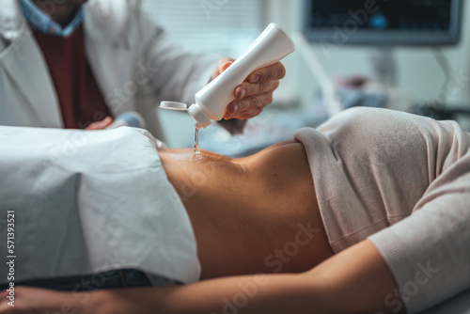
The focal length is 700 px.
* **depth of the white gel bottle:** 99 centimetres
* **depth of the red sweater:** 147 centimetres
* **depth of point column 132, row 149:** 93 centimetres
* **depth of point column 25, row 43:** 130 centimetres
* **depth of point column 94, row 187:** 88 centimetres
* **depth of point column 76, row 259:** 87 centimetres
